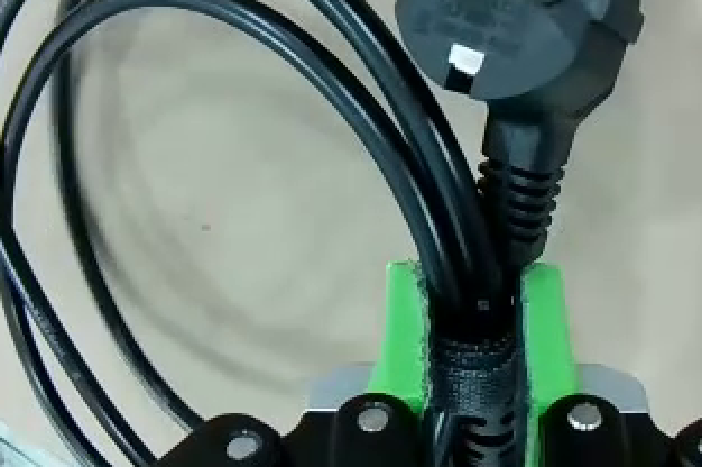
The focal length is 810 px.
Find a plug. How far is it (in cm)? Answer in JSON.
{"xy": [516, 5], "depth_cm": 12.3}
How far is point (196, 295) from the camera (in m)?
0.236
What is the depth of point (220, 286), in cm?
23.2
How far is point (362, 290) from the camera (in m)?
0.215
